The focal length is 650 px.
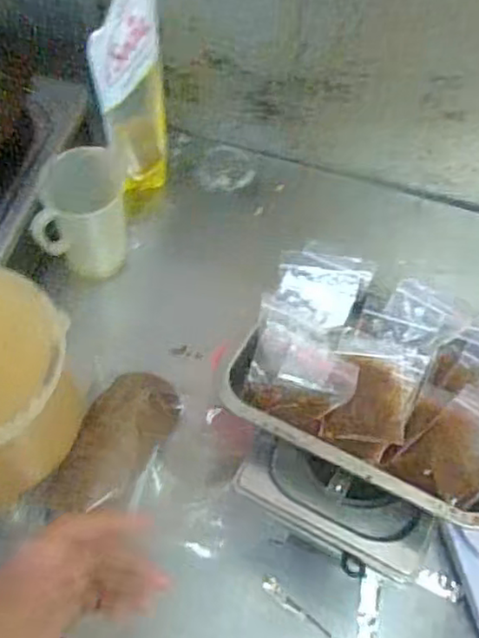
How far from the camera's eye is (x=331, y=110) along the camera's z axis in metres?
0.829

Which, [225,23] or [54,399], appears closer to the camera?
[54,399]

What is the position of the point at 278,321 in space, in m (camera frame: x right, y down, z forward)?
(0.034, 0.004, 0.610)

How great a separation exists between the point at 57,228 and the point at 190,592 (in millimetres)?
418

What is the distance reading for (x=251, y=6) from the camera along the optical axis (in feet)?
2.474

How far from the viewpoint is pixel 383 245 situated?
91.5 cm

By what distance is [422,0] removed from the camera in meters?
0.697

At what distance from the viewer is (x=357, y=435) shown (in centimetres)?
58.2

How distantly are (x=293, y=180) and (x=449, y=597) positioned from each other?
54.4 cm

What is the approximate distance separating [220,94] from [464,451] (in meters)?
0.524

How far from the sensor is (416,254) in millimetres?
915

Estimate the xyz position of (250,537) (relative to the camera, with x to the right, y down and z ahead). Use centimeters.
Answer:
(0.9, 21.5, 63.1)

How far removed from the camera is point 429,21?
71.1cm

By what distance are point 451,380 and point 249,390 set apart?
0.189 m

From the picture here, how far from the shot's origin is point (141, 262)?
92.4cm

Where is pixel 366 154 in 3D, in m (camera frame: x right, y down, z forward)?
(0.156, -0.206, 0.861)

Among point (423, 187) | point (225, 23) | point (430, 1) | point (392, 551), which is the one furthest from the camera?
point (423, 187)

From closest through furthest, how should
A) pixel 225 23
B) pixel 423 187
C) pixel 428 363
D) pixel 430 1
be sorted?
pixel 428 363
pixel 430 1
pixel 225 23
pixel 423 187

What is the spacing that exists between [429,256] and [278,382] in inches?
16.45

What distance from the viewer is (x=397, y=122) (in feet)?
2.666

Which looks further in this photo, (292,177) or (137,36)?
(292,177)

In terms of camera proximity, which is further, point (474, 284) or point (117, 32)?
point (474, 284)

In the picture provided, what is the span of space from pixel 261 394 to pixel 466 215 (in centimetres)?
45.7
